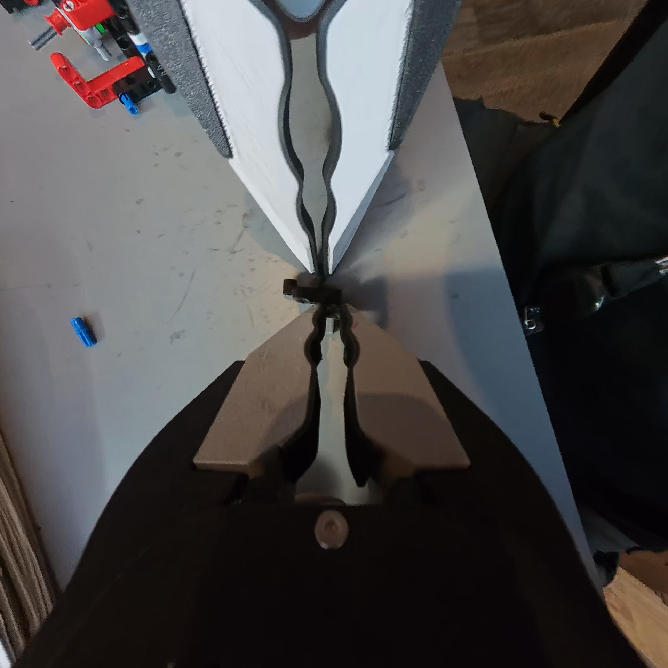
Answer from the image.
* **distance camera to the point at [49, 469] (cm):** 15
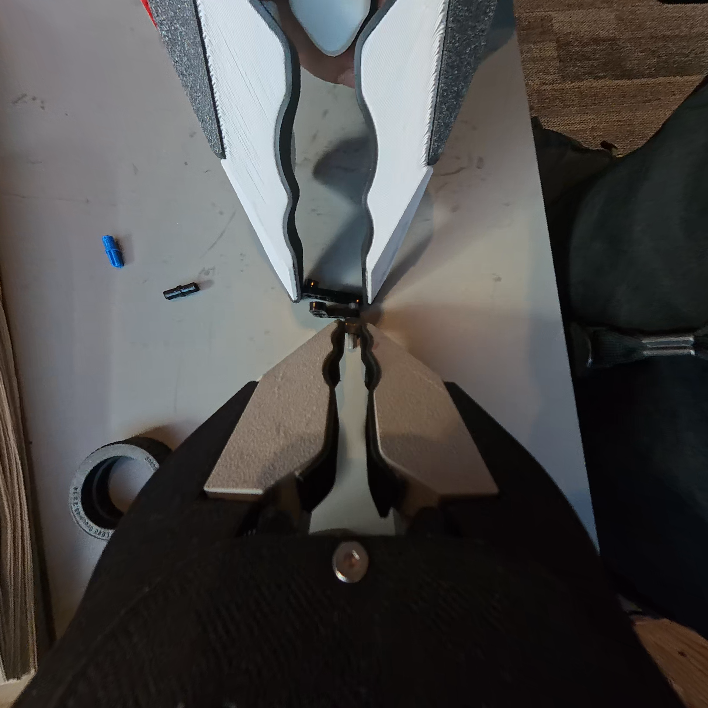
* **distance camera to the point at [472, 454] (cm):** 7
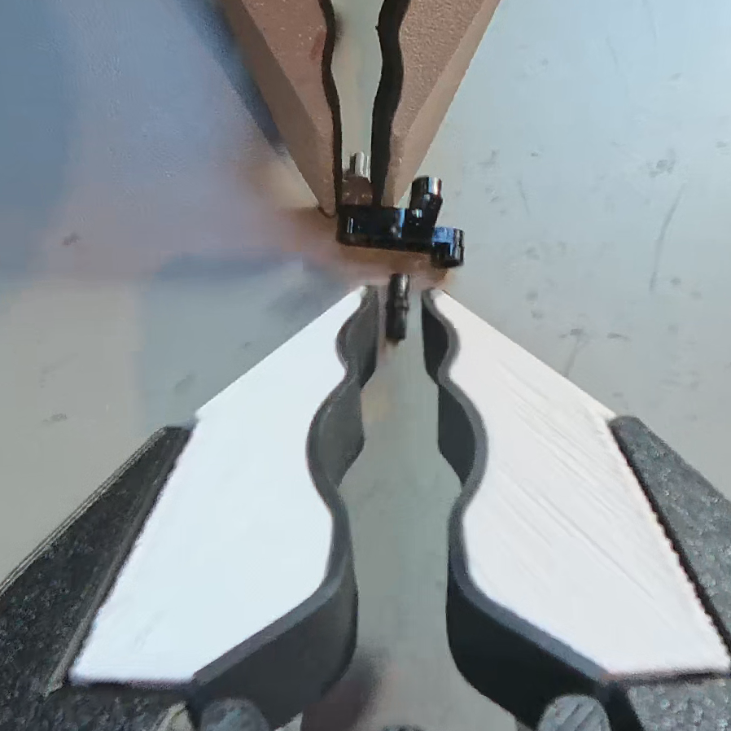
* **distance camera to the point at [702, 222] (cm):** 17
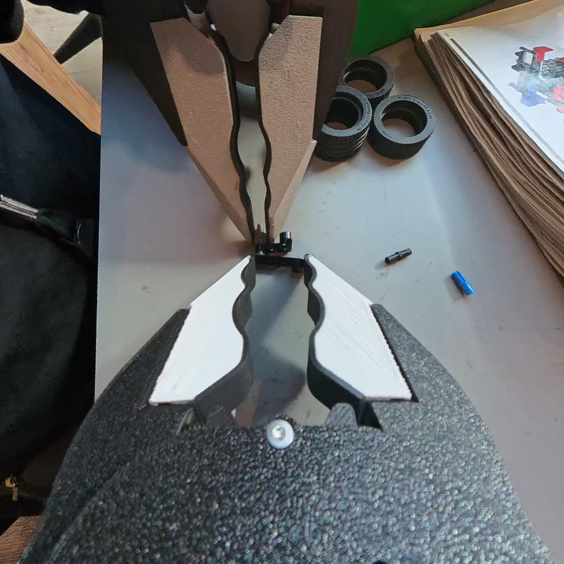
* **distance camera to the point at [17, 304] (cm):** 13
